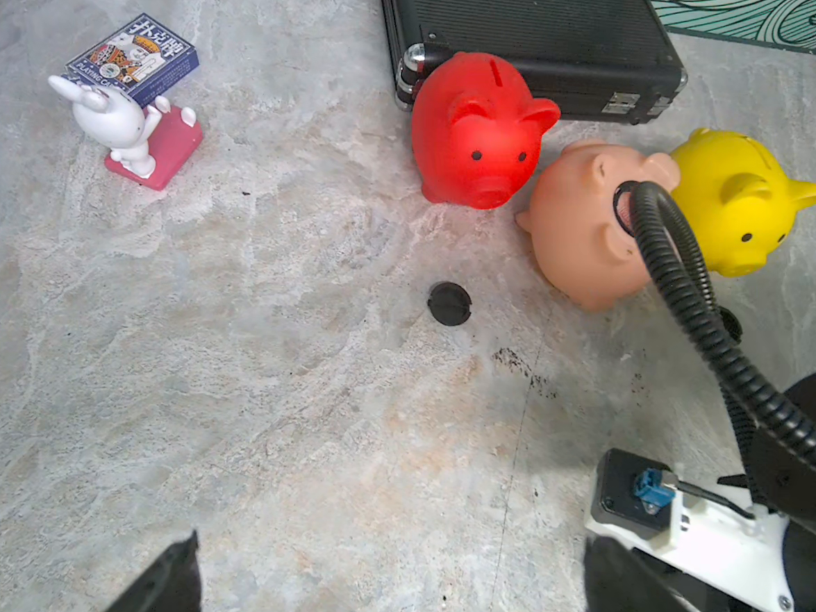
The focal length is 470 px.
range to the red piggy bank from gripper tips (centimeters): 31.2
